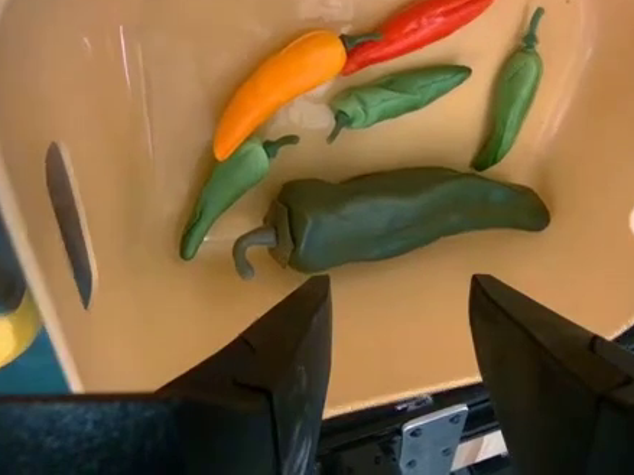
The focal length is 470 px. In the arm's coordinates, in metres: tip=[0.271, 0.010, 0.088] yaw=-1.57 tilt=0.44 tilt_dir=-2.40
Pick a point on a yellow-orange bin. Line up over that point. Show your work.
Yellow-orange bin: pixel (61, 85)
Going straight down, the gripper lands at: (313, 126)
Gap right in the image ≈ -0.064 m
Gap up in the image ≈ 0.043 m
Image right, in the arm's axes = (cos(yaw), sin(yaw)) = (cos(-1.57), sin(-1.57)) = (0.001, -1.000)
Image up, in the arm's axes = (-sin(yaw), cos(yaw)) = (1.000, 0.001)
Move = gap right · image right + gap up · image up = -0.064 · (0.001, -1.000) + 0.043 · (1.000, 0.001) = (0.043, 0.064) m
Goal = tip + move = (0.271, 0.010) + (0.043, 0.064) = (0.314, 0.074) m
Distance to move = √(0.043² + 0.064²) = 0.077 m
Lined up already (within 0.02 m)? 0.077 ≥ 0.02, so no
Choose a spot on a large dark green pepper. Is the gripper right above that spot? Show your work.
Large dark green pepper: pixel (393, 221)
Going straight down, the gripper lands at: (313, 126)
Gap right in the image ≈ 0.023 m
Gap up in the image ≈ -0.030 m
Image right, in the arm's axes = (cos(yaw), sin(yaw)) = (cos(-1.57), sin(-1.57)) = (0.001, -1.000)
Image up, in the arm's axes = (-sin(yaw), cos(yaw)) = (1.000, 0.001)
Move = gap right · image right + gap up · image up = 0.023 · (0.001, -1.000) + (-0.030) · (1.000, 0.001) = (-0.030, -0.023) m
Goal = tip + move = (0.271, 0.010) + (-0.030, -0.023) = (0.241, -0.013) m
Distance to move = √((-0.030)² + (-0.023)²) = 0.038 m
Lined up (within 0.02 m)? 0.038 ≥ 0.02, so no
